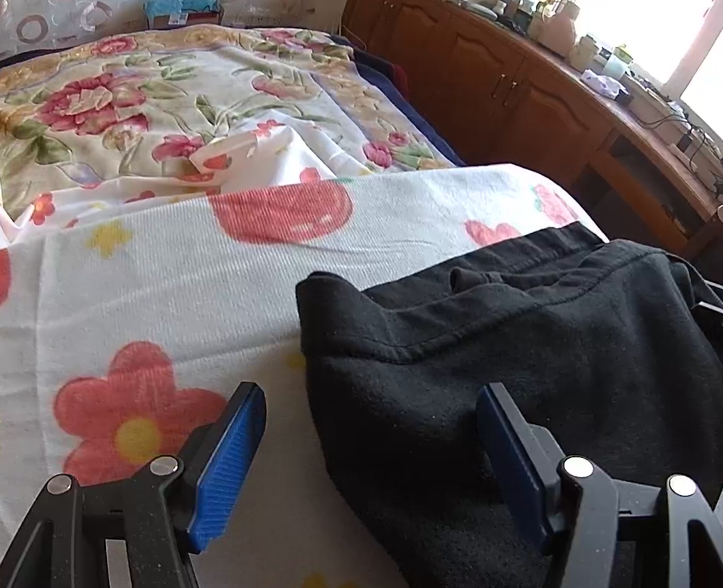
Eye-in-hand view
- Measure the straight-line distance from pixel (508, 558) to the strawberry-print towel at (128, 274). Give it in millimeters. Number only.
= 172
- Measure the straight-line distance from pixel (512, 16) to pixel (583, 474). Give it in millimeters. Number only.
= 1771
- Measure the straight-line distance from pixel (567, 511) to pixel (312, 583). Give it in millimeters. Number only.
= 82
